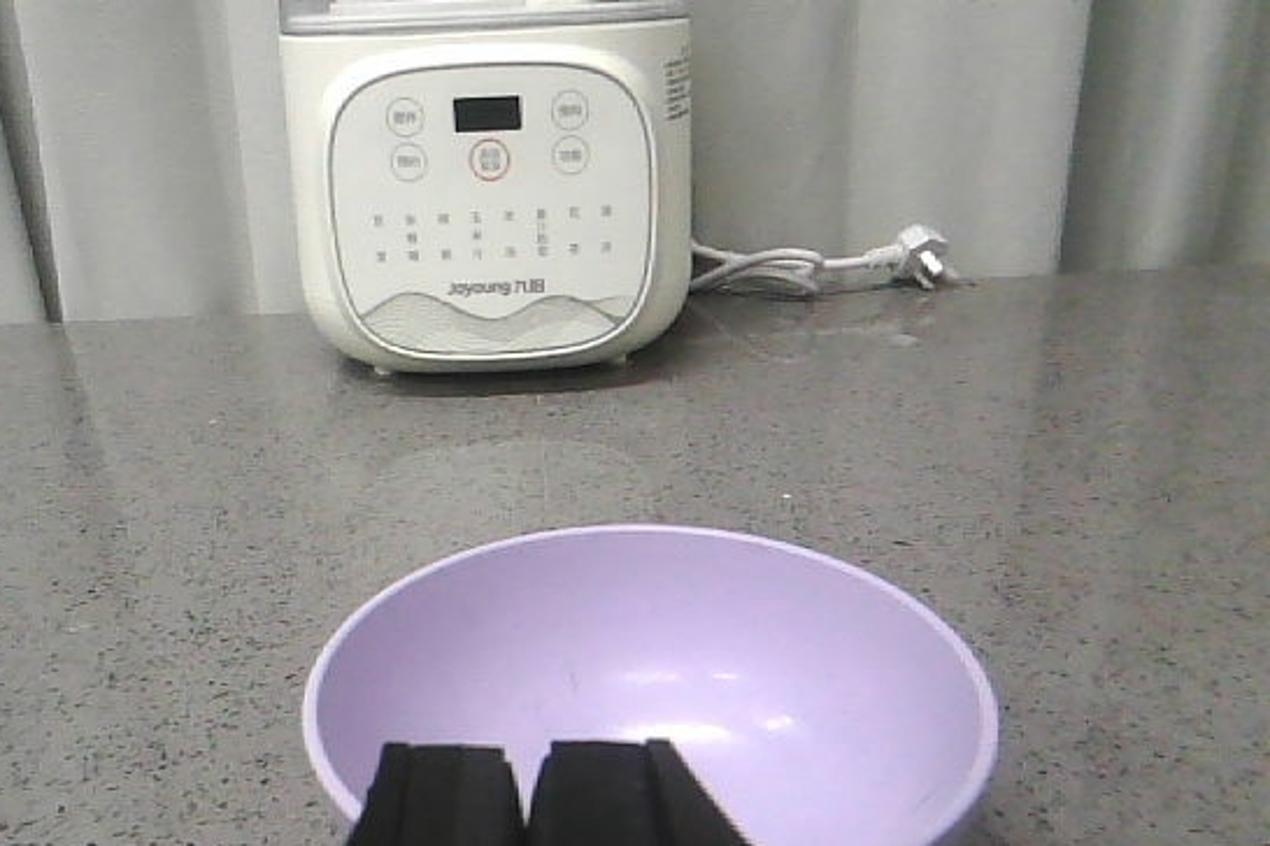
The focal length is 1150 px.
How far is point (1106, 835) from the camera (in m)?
0.267
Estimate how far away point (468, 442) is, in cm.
50.8
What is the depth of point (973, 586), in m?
0.375
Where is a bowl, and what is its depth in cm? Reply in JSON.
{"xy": [822, 703], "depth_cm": 26.4}
